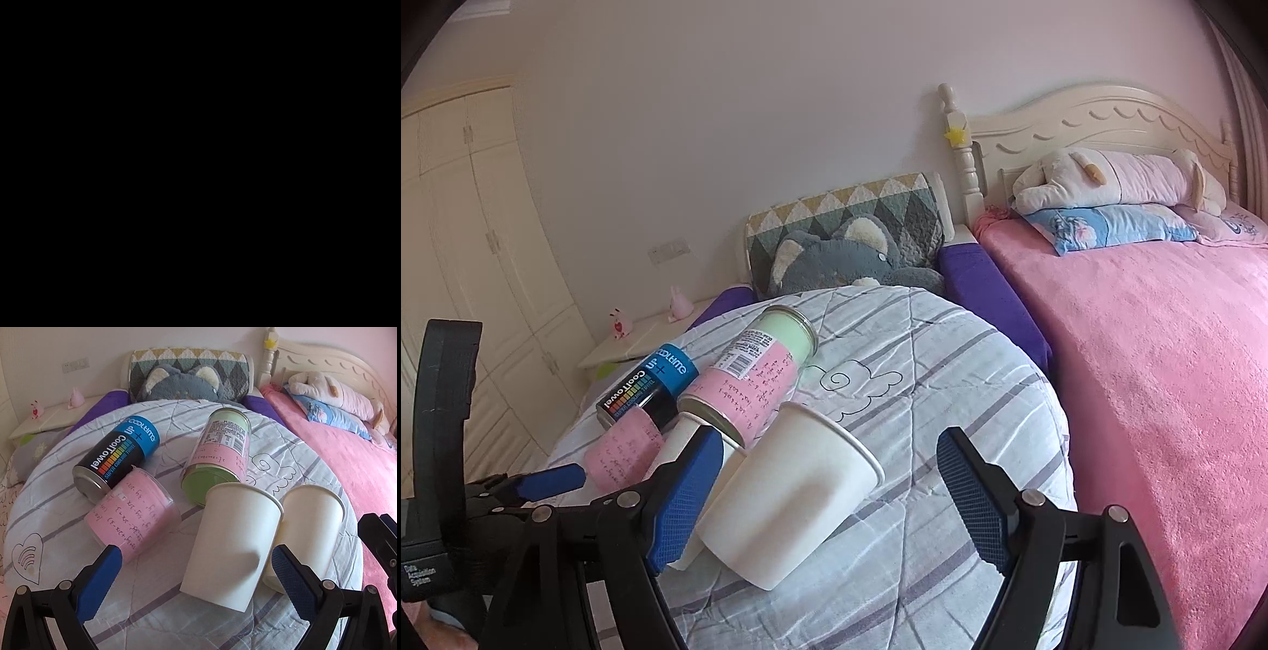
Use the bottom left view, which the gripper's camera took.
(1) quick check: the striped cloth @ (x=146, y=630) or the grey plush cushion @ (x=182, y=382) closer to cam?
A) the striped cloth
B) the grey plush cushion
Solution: A)
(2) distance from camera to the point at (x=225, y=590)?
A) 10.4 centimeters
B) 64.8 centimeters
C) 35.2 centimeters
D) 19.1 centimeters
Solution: A)
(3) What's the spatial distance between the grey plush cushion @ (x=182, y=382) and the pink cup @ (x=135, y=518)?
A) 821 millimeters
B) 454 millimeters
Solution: A)
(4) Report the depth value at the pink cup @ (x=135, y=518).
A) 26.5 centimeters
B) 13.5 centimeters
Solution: B)
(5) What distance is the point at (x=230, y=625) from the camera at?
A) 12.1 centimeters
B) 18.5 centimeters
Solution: A)
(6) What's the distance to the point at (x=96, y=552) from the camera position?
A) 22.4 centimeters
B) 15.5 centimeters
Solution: B)
